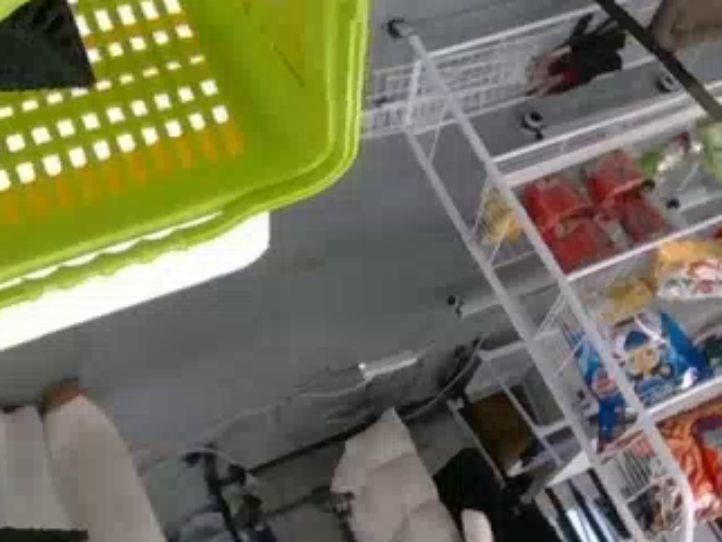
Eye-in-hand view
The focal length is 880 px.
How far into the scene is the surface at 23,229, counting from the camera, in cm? Around 41 cm
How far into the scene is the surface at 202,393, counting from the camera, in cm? Around 294 cm
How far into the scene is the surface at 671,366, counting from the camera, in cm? Around 165 cm
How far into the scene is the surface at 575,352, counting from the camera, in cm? Around 166 cm
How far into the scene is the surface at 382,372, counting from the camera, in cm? Around 338 cm
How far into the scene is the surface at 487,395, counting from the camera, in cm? Around 404 cm
